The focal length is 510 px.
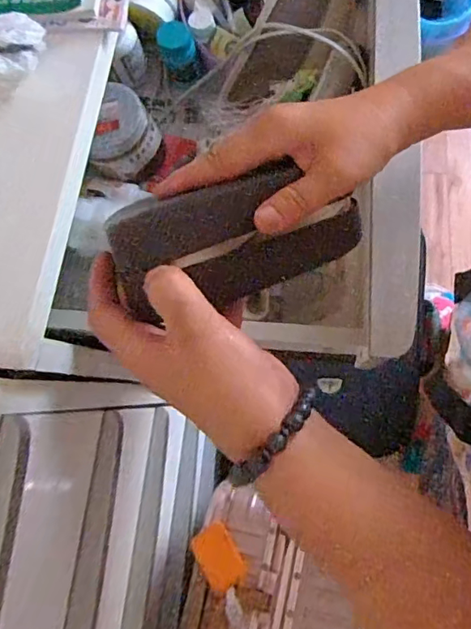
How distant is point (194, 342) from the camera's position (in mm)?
278

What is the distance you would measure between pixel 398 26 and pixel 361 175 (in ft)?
4.013

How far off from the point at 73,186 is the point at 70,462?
1.650ft

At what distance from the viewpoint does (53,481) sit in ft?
2.744

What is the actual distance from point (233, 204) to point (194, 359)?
8.7 centimetres

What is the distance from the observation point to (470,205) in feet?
4.233

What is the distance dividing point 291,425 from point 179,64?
46.5cm

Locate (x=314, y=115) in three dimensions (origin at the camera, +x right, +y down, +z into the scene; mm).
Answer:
(48, -120, 279)

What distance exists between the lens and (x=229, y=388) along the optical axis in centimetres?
28.0

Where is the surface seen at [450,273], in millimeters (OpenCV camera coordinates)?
(591, -124, 1321)

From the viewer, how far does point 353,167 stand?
281 millimetres

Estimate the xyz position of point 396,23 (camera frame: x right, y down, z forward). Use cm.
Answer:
(44.2, -80.2, 120.2)

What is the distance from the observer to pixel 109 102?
515 millimetres

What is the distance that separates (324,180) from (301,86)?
270mm

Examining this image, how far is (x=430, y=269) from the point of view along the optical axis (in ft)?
4.374

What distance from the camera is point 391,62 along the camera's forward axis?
50.01 inches

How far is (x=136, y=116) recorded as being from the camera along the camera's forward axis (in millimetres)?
514
